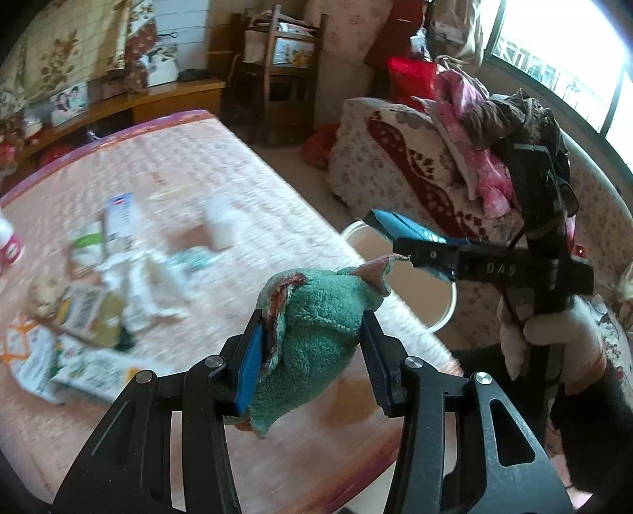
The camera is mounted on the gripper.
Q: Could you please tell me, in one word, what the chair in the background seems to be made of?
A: Wood
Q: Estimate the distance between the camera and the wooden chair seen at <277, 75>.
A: 109.3 cm.
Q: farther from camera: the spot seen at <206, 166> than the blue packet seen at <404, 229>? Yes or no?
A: Yes.
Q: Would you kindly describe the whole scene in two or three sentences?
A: A black gripper holds a bunched-up cloth above a table with a pale pink, patterned cover, where packets and other small items are scattered. On the right, a gloved hand grips a second black device near a sofa piled with clothes. A wooden chair and a long wooden surface stand in the background, and bright light comes through a window.
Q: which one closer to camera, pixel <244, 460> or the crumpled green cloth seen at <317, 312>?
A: The crumpled green cloth seen at <317, 312>.
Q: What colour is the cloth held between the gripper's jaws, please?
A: Mostly teal green
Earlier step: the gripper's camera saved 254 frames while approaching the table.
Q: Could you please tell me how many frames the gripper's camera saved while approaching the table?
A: 254 frames
